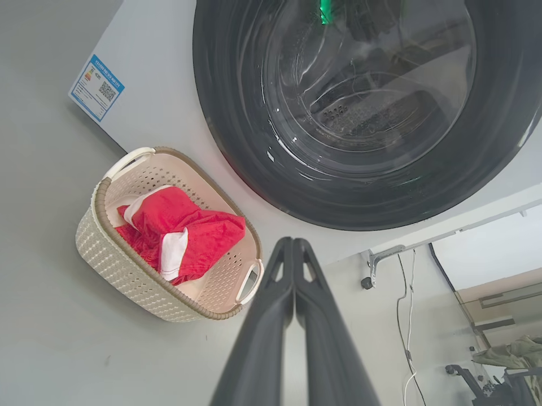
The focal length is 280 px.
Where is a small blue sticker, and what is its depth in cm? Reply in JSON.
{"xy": [99, 88], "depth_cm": 44.8}
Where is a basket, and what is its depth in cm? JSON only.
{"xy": [206, 298], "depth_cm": 46.7}
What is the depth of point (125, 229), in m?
0.43
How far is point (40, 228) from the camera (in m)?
0.38
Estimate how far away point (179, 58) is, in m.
0.40
